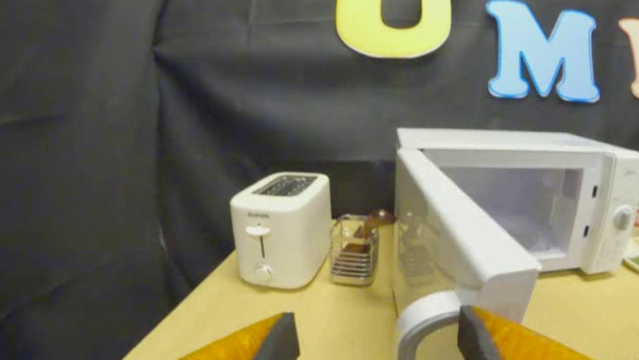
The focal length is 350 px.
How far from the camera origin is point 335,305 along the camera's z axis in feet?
1.712

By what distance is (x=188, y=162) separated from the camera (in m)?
0.939

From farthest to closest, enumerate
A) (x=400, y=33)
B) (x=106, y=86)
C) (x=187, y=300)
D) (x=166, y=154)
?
(x=166, y=154) → (x=400, y=33) → (x=106, y=86) → (x=187, y=300)

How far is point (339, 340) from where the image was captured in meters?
0.431

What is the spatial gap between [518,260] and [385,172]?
2.342 feet

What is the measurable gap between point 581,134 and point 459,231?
2.803 feet

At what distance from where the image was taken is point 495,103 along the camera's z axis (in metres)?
0.777

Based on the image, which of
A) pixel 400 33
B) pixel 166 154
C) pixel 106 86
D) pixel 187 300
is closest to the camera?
pixel 187 300

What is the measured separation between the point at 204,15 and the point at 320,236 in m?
0.756

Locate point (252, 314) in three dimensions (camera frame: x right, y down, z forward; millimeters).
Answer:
(-113, 241, 496)

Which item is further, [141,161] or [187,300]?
[141,161]

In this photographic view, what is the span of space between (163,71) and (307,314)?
2.684ft

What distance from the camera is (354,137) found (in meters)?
0.851

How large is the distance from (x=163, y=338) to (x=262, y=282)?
0.700ft

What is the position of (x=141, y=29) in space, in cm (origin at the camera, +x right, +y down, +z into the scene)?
(-51.3, -45.2, 76.4)

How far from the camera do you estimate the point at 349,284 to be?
0.584m

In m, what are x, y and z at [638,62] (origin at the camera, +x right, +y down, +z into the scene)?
(0.983, -0.412, 0.646)

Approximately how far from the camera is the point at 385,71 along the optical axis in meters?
0.807

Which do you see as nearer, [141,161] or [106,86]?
[106,86]

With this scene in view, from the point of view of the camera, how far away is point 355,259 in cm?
57.7

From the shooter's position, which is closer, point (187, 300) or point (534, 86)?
point (187, 300)

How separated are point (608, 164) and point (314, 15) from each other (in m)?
0.791

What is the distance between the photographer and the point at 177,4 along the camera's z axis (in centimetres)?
83.4
